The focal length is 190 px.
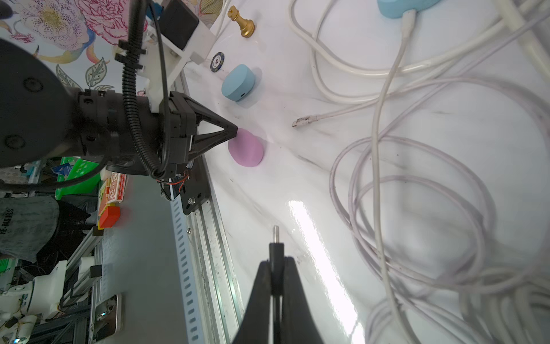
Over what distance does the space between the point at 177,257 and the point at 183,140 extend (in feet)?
0.819

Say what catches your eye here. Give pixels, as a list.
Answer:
- green crate (86, 187)

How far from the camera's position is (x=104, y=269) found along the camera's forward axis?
21.34 inches

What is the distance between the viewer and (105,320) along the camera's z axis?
44.3cm

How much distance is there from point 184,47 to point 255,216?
7.58 inches

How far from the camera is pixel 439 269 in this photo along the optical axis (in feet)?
0.474

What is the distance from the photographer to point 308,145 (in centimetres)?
23.2

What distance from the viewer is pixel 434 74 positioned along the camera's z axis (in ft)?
0.552

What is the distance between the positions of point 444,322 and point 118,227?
0.684m

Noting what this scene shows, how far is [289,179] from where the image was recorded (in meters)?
0.239

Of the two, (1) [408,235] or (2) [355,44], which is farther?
(2) [355,44]

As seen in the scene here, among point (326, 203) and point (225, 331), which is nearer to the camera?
point (326, 203)

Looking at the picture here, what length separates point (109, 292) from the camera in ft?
1.621

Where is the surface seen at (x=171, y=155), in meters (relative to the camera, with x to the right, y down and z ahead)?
(-0.097, -0.009, 0.192)

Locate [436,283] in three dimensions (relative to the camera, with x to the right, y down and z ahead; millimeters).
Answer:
(124, 81, 141)

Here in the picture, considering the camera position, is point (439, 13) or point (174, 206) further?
point (174, 206)

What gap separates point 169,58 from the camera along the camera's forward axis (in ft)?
0.560

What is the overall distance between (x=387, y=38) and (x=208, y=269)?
361mm
